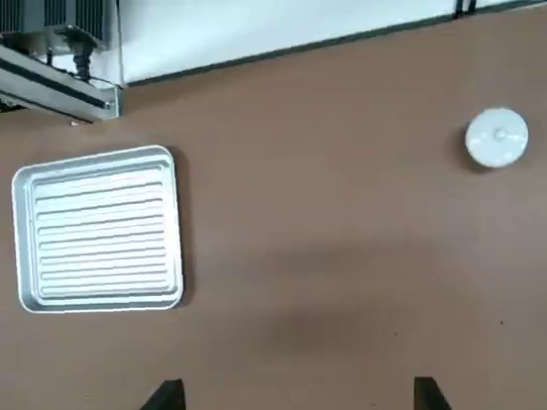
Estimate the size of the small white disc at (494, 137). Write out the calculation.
Physical span ≈ 5.2 cm
Opposite edges: (465, 137), (528, 137)
Span in the image = 528 - 465 = 63 px
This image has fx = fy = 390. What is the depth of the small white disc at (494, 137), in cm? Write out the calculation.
Distance = focal length * physical span / span in the image = 390 * 5.2 / 63 = 32.2 cm
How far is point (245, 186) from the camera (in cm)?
44.8
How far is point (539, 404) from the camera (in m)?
0.371
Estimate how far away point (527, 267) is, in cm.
37.2
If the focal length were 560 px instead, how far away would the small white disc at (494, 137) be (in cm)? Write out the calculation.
Distance = focal length * physical span / span in the image = 560 * 5.2 / 63 = 46.2 cm
